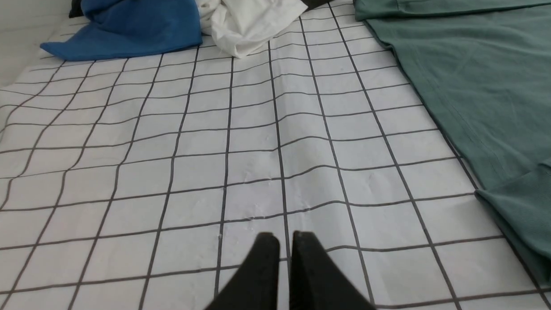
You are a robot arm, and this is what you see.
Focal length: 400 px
**Let me know the depth of pixel (67, 35). Report lengths in meters. A rough figure will do.**
It's 0.63 m away.

**Let me know the depth of pixel (178, 87). Report lengths in meters. A rough figure will do.**
It's 0.46 m away.

**Let me know the depth of pixel (180, 41). Report lengths in meters. A rough figure will do.**
It's 0.53 m away.

**Let me know the depth of pixel (219, 276). Report lengths in meters. A rough figure will do.**
It's 0.26 m away.

